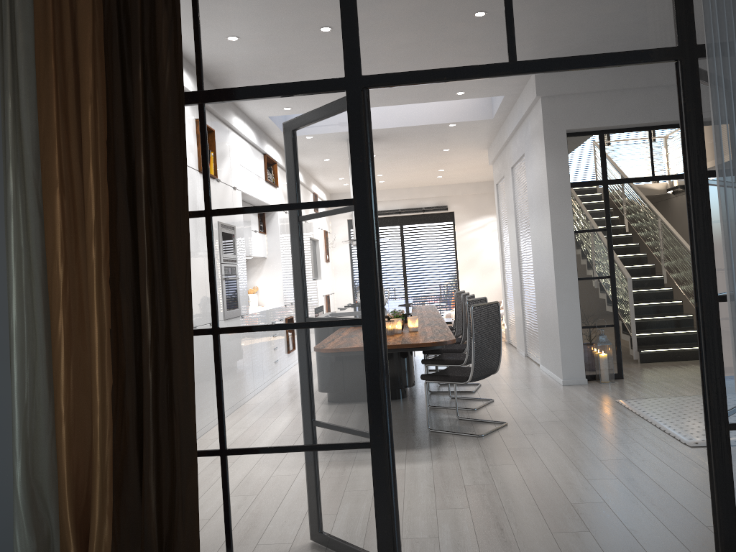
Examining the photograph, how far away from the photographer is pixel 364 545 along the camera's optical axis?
2696 millimetres

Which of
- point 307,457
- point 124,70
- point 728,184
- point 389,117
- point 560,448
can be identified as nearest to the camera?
point 728,184

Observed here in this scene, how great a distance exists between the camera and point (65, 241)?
2512 millimetres

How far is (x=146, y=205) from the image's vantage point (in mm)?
2433

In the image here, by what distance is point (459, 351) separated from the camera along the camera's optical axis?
6.72 m

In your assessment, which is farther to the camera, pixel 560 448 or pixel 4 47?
pixel 560 448

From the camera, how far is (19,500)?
244 cm

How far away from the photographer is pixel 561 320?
6.74 meters

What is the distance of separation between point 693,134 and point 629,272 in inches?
292

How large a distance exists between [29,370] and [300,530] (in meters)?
1.28

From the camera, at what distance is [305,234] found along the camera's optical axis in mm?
2745

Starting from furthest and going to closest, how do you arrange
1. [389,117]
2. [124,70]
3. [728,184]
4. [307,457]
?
[389,117]
[307,457]
[124,70]
[728,184]

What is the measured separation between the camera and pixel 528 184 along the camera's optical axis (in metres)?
7.87

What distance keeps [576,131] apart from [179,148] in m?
5.45

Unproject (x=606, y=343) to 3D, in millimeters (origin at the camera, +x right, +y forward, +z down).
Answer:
(2510, 6693, 889)

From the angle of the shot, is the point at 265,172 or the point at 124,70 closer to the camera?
the point at 124,70

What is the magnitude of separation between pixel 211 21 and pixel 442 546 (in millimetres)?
2616

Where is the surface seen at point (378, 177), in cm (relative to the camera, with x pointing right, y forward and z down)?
(22, 1339, -171)

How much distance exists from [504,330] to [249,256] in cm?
1078

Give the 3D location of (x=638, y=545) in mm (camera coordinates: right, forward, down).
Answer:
(1217, 2864, 1285)

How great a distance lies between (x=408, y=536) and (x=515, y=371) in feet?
16.2

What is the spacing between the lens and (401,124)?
8.92 metres

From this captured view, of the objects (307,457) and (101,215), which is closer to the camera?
(101,215)
